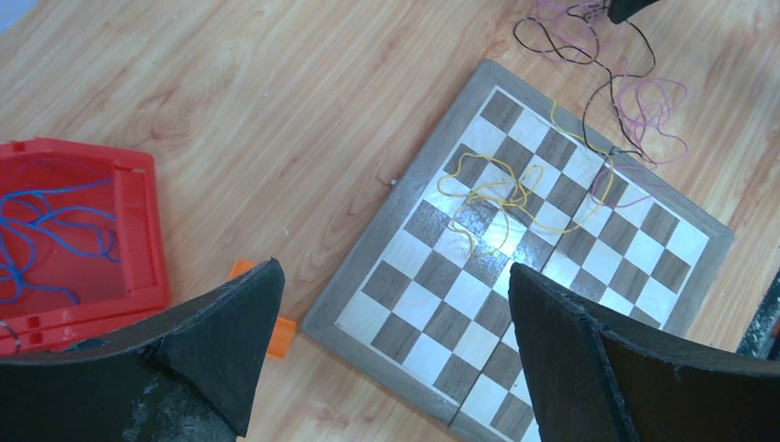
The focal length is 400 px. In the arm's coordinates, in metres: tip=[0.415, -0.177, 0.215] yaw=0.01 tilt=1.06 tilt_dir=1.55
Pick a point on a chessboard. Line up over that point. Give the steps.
Chessboard: at (410, 312)
Spot straight below the gripper: (378, 282)
Offset right in the image ≈ 0.027 m
Offset up in the image ≈ -0.023 m
Image right, in the arm's axes = (cos(yaw), sin(yaw)) = (cos(0.01), sin(0.01)) = (1.000, 0.010)
Image up, in the arm's axes = (-sin(yaw), cos(yaw)) = (-0.010, 1.000)
Move = offset right · image right + offset up · image up = 0.027 · (1.000, 0.010) + (-0.023) · (-0.010, 1.000) = (0.027, -0.023) m
Goal = tip + move = (0.415, -0.177) + (0.027, -0.023) = (0.442, -0.200) m
Length of the move = √(0.027² + (-0.023)²) = 0.035 m
Lined up to begin with (within 0.02 m)? 0.035 ≥ 0.02, so no
